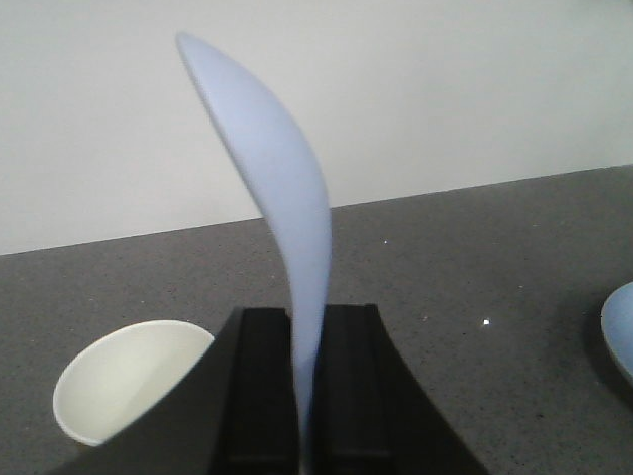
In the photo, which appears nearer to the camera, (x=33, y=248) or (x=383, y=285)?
(x=383, y=285)

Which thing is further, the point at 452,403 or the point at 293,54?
the point at 293,54

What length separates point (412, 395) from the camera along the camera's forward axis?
8.5 cm

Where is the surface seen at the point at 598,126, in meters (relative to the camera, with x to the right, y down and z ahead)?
(0.433, -0.172, 0.776)

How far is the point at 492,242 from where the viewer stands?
0.630 m

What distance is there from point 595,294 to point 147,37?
565mm

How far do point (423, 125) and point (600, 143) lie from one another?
12.06 inches

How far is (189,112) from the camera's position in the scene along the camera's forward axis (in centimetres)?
61.6

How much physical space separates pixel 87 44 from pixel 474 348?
0.522 metres

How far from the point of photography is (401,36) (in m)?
0.637

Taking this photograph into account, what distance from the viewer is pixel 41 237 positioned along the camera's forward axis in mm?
645

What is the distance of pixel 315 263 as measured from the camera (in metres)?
0.096

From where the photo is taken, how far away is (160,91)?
59.6cm

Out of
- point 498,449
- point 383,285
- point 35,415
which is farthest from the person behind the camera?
point 383,285

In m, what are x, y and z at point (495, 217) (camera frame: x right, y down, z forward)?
(0.244, -0.028, 0.686)

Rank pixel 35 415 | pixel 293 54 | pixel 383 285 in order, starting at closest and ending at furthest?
pixel 35 415
pixel 383 285
pixel 293 54

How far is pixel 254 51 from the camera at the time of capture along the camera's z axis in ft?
1.974

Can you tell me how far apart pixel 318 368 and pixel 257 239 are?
22.24 inches

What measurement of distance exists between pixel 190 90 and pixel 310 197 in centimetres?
55.9

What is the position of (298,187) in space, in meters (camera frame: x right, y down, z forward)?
(-0.003, -0.010, 0.094)

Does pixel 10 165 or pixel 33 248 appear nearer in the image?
pixel 10 165

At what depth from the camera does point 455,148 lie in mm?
735

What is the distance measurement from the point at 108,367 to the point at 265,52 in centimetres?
43.4
